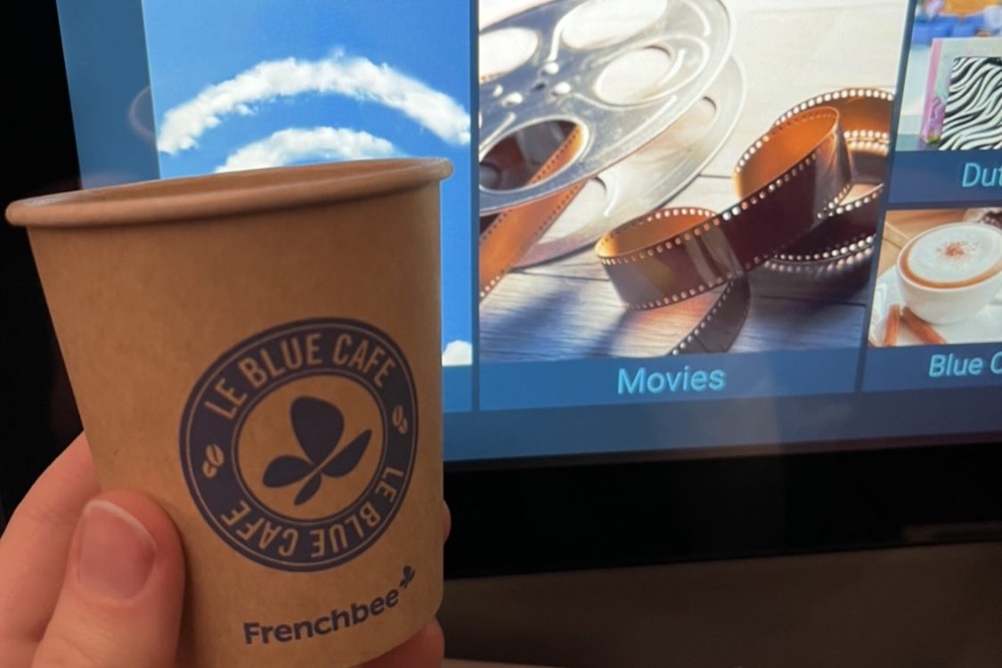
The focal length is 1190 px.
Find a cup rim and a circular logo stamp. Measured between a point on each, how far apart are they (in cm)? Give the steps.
Cup rim: at (226, 194), depth: about 17.0 cm
Circular logo stamp: at (303, 443), depth: about 18.5 cm
Offset across the image: about 3.8 cm
Depth offset = 18.5 - 17.0 = 1.5 cm
Total distance = sqrt(offset across the image^2 + depth offset^2) = sqrt(3.8^2 + 1.5^2) = 4.1 cm
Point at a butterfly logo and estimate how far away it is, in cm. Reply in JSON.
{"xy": [315, 449], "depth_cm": 18.6}
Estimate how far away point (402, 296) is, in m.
0.191
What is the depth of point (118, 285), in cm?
17.7
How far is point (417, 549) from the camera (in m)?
0.205
